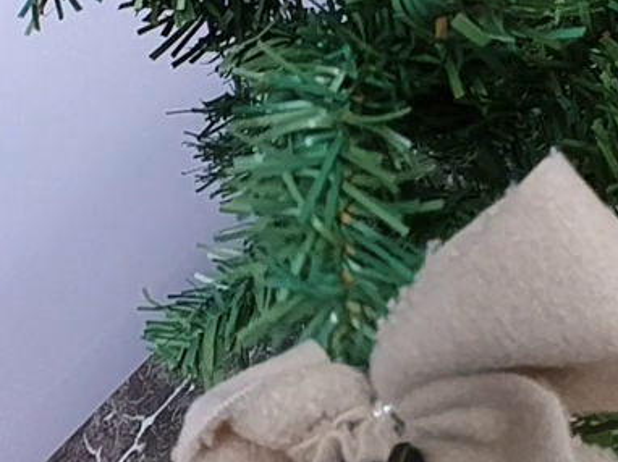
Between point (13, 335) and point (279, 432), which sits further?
point (13, 335)

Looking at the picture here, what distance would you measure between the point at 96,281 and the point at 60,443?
0.660 ft

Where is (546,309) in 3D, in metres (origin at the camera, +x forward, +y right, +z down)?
(0.071, 0.032, 0.011)

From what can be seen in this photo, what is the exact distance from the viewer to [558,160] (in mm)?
73

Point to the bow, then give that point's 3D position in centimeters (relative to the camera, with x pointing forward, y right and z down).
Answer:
[516,322], at (7.4, 2.9, 1.3)

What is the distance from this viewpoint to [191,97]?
21.81 inches

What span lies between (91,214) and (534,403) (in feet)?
1.722

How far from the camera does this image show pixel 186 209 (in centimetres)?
58.0

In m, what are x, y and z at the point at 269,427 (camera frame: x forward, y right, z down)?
(0.096, -0.008, 0.035)

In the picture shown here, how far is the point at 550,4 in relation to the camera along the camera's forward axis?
10.8 cm

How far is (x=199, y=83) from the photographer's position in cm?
55.3

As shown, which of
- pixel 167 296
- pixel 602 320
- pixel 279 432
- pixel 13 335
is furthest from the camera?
pixel 167 296

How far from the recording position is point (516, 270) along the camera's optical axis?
0.073 m

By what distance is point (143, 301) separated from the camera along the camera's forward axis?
0.580m

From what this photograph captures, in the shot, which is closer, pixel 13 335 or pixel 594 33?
pixel 594 33

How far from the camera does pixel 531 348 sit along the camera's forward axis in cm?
7.4

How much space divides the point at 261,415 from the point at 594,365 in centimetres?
5.7
